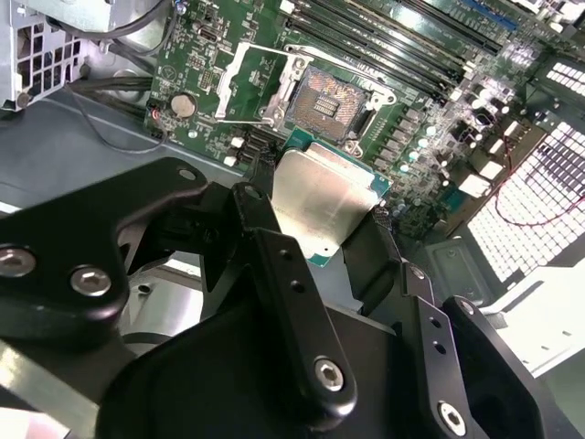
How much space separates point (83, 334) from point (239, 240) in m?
0.045

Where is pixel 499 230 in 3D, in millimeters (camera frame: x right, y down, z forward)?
(172, 11, 297)

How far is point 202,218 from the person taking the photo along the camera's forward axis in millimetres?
105

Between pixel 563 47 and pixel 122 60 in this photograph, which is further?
pixel 122 60

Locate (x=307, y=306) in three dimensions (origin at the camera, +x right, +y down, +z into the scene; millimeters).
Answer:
(3, 19, 75)

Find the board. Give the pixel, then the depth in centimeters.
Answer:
(206,41), 28.6 centimeters

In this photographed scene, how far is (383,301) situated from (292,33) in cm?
24.0

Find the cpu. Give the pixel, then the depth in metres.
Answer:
(324, 196), 0.144 metres

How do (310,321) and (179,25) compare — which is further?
(179,25)

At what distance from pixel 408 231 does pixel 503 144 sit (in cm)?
12.5

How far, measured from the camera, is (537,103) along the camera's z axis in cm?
29.7

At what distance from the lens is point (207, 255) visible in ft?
0.365

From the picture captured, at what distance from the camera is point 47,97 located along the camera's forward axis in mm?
309

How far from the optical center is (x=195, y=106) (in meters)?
0.313

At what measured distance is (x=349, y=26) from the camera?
27.4 cm

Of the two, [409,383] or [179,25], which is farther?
[179,25]

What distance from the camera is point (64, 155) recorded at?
0.870 ft

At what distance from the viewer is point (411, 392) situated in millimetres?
73

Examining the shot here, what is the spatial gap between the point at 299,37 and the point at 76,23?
6.04 inches
